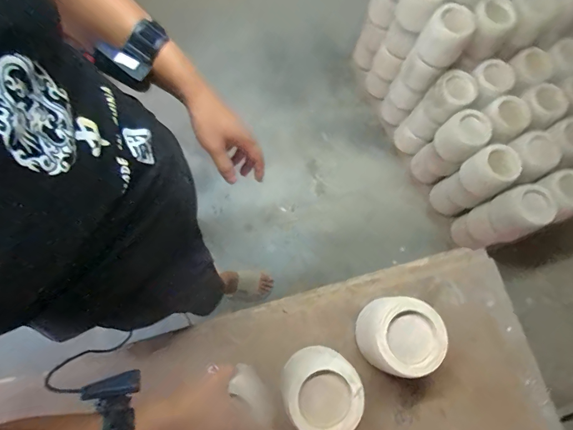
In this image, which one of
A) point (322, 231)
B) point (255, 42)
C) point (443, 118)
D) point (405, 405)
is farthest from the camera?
point (255, 42)

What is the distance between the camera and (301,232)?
139.3 cm

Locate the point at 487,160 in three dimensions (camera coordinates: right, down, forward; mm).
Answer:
(589, -159, 1036)

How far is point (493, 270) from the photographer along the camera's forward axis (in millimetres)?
740

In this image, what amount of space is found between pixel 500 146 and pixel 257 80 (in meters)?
0.986

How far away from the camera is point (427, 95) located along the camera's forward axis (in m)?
1.167

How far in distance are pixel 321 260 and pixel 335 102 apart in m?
0.678

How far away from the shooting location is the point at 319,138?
1477 mm

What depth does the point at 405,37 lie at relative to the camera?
1.145 meters

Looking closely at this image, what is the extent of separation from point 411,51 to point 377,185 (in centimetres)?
49.8

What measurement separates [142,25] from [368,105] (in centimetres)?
117.9

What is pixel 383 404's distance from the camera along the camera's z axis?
25.83 inches

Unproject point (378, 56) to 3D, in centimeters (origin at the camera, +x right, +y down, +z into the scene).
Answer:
(34.2, -59.1, 131.6)

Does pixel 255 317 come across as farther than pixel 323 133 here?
No

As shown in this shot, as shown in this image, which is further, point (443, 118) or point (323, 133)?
point (323, 133)

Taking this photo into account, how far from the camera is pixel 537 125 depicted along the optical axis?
41.64 inches

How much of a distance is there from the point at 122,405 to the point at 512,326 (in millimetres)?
711

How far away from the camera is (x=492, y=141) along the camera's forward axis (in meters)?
1.043

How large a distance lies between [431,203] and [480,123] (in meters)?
0.362

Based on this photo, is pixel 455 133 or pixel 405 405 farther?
pixel 455 133

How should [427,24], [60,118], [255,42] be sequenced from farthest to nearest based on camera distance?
[255,42], [427,24], [60,118]

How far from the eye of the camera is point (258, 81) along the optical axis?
1539 mm

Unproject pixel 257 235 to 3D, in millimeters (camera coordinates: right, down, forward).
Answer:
(-113, 80, 1395)
